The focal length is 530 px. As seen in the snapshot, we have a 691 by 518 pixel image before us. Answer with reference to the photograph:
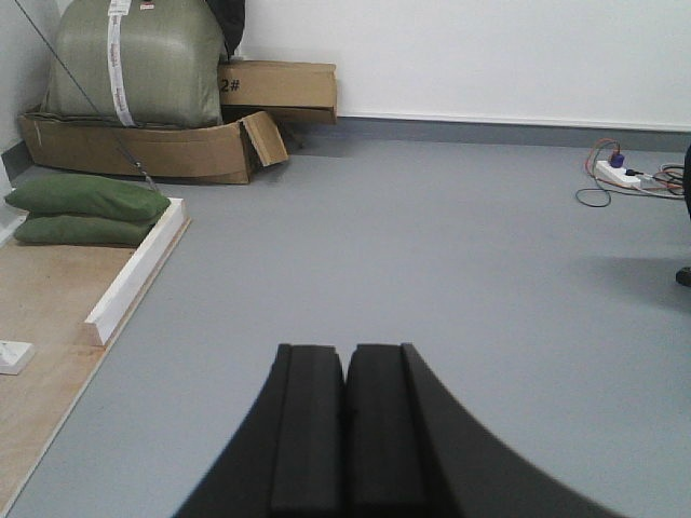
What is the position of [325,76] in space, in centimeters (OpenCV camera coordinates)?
(-7.7, -68.8, 222.7)

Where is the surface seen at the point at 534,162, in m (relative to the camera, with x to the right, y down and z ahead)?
(0.859, -0.356, 2.418)

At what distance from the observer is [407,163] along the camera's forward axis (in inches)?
93.89

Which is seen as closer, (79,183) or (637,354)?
(637,354)

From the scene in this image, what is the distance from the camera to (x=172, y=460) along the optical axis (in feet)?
3.659

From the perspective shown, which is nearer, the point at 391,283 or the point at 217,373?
the point at 217,373

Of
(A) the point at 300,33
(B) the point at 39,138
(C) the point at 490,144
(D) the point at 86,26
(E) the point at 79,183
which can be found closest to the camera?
(E) the point at 79,183

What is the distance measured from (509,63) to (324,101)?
848 mm

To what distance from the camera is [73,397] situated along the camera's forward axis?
4.052 feet

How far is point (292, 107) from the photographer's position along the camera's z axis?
223.2 centimetres

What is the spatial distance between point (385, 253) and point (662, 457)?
0.933 metres

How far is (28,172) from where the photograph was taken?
7.362 feet

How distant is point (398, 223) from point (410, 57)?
0.888m

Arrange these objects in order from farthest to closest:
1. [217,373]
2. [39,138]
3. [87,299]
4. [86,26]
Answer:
1. [39,138]
2. [86,26]
3. [87,299]
4. [217,373]

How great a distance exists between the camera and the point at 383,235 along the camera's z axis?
187.1 centimetres

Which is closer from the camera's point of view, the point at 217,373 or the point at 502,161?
the point at 217,373

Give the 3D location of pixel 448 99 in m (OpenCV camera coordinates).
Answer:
(0.485, -0.659, 2.489)

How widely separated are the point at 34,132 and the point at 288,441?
7.785 ft

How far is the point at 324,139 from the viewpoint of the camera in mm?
2606

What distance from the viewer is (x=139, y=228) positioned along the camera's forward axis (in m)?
1.709

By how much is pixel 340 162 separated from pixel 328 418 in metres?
2.312

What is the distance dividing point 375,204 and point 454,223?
0.313 metres

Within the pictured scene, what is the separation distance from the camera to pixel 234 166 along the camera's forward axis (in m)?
2.132
